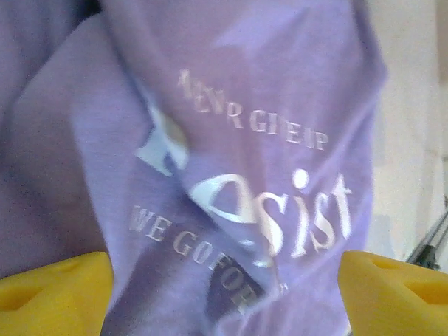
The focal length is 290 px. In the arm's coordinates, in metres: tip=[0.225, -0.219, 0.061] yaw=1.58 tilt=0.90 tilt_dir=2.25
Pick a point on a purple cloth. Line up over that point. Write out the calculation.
Purple cloth: pixel (184, 136)
Going straight down, the gripper lands at: (158, 246)
Gap right in the image: about -0.009 m, after correcting for the viewing angle (in raw pixels, the point is right of the landing spot)
Gap up in the image: about 0.043 m
Image right, in the arm's axes = (cos(yaw), sin(yaw)) = (cos(1.58), sin(1.58)) = (-0.009, 1.000)
Image up, in the arm's axes = (-sin(yaw), cos(yaw)) = (-1.000, -0.009)
Move = gap right * image right + gap up * image up = -0.009 * (-0.009, 1.000) + 0.043 * (-1.000, -0.009) = (-0.043, -0.009) m
Goal = tip + move = (0.225, -0.219) + (-0.043, -0.009) = (0.182, -0.228) m
Distance to move = sqrt((-0.043)^2 + (-0.009)^2) = 0.044 m
Lined up before moving (within 0.02 m)? 0.044 >= 0.02, so no
